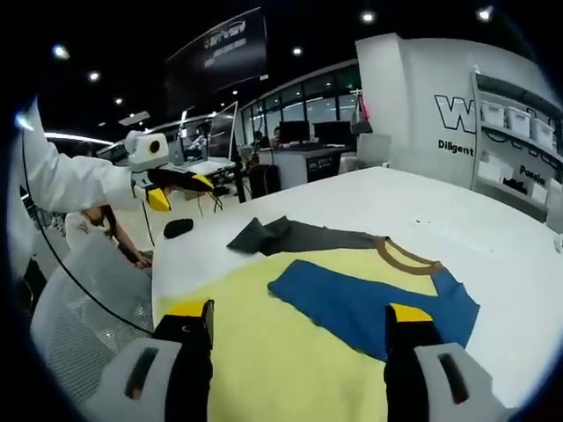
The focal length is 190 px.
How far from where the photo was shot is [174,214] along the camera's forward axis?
270.0 cm

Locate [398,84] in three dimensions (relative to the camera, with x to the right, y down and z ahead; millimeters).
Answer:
(1391, -1767, 1623)

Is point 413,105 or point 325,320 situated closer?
point 325,320

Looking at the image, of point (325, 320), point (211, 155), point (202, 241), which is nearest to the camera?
point (325, 320)

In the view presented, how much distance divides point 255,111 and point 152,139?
5861mm

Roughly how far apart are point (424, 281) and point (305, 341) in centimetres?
20.4

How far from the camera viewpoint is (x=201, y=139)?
4028 mm

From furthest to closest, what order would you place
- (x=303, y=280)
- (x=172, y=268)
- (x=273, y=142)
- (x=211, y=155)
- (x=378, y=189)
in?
(x=273, y=142), (x=211, y=155), (x=378, y=189), (x=172, y=268), (x=303, y=280)

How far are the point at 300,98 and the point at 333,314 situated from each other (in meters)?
4.925

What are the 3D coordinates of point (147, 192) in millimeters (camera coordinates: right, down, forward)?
(-212, -40, 209)

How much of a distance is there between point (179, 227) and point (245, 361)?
1.383 feet

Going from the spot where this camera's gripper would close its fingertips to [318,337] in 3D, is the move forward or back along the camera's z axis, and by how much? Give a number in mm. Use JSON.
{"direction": "forward", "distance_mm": 57}

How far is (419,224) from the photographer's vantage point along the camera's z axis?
1.263ft

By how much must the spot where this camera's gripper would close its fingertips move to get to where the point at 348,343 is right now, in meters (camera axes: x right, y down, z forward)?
(0.053, 0.084, 0.042)

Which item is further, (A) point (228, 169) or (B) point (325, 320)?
(A) point (228, 169)

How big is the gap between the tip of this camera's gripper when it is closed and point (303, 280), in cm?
14.6

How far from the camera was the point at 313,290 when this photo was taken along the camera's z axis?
0.817 feet

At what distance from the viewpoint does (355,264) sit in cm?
29.3

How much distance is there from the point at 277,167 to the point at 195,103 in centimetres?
199.3

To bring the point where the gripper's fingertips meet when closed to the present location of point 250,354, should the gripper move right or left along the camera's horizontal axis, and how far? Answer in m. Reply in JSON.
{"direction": "left", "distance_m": 0.059}

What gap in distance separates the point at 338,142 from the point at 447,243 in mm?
3056

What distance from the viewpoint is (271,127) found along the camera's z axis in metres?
5.063

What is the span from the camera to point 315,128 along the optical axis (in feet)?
11.686

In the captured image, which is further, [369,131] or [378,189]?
[369,131]

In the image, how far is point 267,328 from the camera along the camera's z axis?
203 millimetres

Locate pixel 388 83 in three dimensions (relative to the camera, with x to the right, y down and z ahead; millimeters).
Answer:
(1291, -1831, 1729)

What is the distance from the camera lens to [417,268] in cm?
25.6
